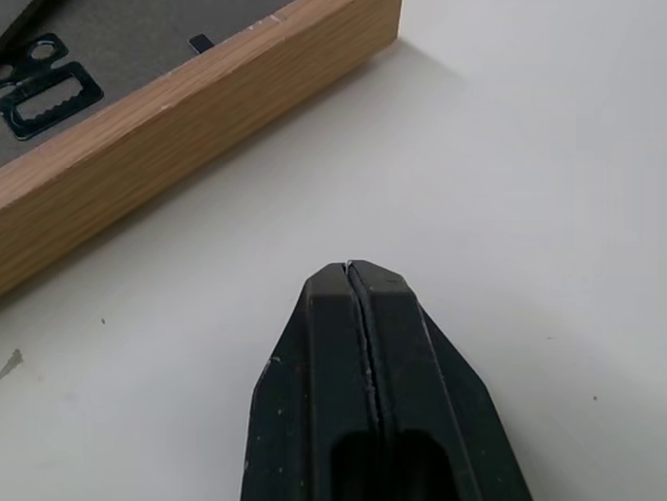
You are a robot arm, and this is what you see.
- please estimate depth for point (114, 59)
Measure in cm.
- Approx. 11.0 cm.
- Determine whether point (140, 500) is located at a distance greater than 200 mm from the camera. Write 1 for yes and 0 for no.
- 0
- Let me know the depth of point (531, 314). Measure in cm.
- Approx. 10.4 cm.
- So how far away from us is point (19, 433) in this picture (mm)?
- Approx. 95 mm.
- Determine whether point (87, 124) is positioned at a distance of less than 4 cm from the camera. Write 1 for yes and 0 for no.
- 0
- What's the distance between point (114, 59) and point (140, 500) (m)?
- Approx. 0.092 m.
